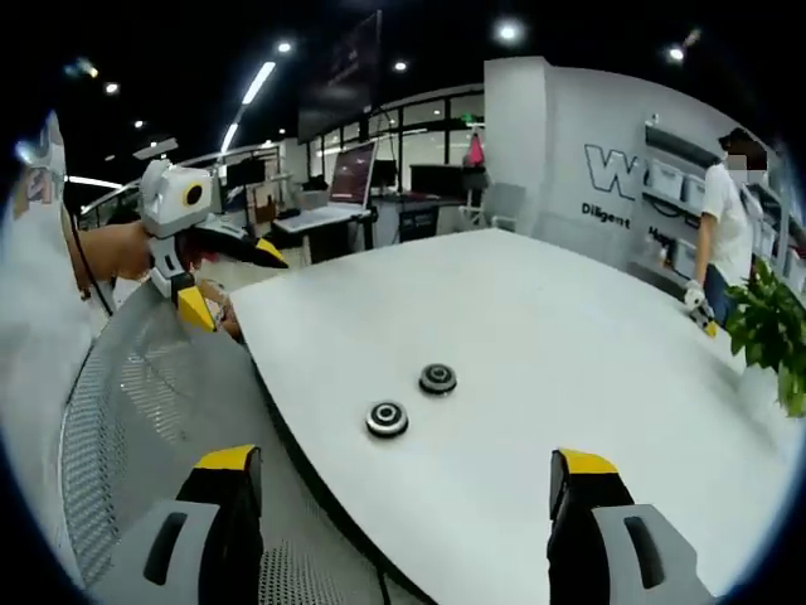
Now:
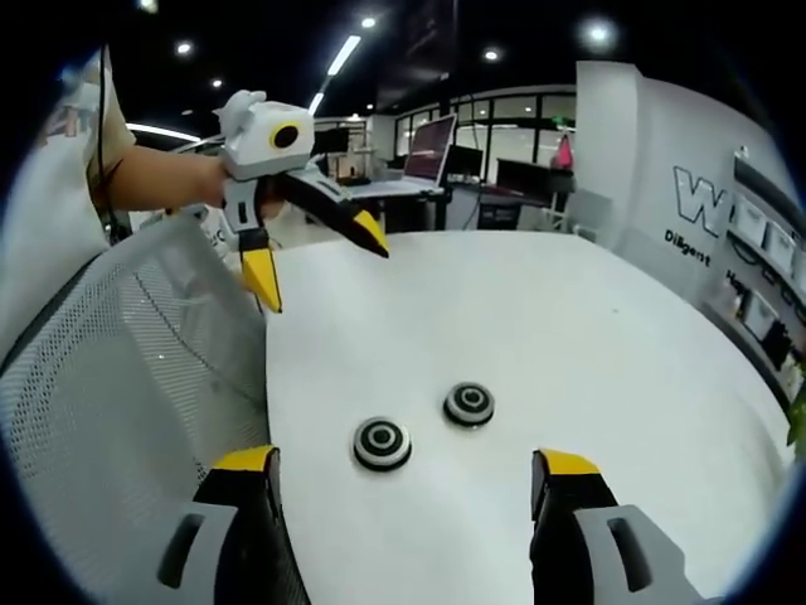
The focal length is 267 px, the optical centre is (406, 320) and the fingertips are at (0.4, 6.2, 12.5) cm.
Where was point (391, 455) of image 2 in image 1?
[395, 425]
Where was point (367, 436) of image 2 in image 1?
[375, 414]
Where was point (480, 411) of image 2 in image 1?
[447, 381]
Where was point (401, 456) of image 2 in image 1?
[402, 425]
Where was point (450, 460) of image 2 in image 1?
[436, 420]
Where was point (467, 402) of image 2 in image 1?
[436, 377]
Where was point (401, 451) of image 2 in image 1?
[401, 421]
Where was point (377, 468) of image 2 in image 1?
[386, 435]
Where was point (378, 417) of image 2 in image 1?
[380, 401]
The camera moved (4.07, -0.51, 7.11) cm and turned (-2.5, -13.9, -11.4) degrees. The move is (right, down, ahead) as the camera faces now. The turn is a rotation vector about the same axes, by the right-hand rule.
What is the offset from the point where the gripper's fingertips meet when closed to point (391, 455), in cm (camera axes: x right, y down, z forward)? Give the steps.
In image 1: (395, 425)
Lens distortion: small
Corrected for the turn = (395, 425) rotated by (2.5, 13.9, 11.4) degrees = (440, 415)
Disparity in x = 440 - 391 = 49 px
Pixels from centre = 440 - 406 = 34 px
Depth = (focal length * move right - pixels from centre * move ahead) / disparity = (267 * 4.07 - 34 * 7.11) / 49 = (1086.69 - 241.74) / 49 = 844.95 / 49 = 17.2 cm
Right of the camera ≈ -1.1 cm
Down from the camera ≈ 9.5 cm
From the fingertips = (right, down, depth) - fingertips = (-1.1, 9.5, 17.2) - (0.4, 6.2, 12.5) = (-1.5, 3.3, 4.7) cm
Is that point where the fingertips would close? no
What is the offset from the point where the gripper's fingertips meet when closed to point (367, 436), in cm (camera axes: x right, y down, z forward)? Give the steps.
In image 1: (375, 414)
Lens distortion: small
Corrected for the turn = (375, 414) rotated by (2.5, 13.9, 11.4) degrees = (423, 399)
Disparity in x = 423 - 367 = 56 px
Pixels from centre = 423 - 406 = 17 px
Depth = (focal length * move right - pixels from centre * move ahead) / disparity = (267 * 4.07 - 17 * 7.11) / 56 = (1086.69 - 120.87) / 56 = 965.82 / 56 = 17.2 cm
Right of the camera ≈ -2.7 cm
Down from the camera ≈ 8.1 cm
From the fingertips = (right, down, depth) - fingertips = (-2.7, 8.1, 17.2) - (0.4, 6.2, 12.5) = (-3.1, 1.9, 4.7) cm
Is that point where the fingertips would close? no
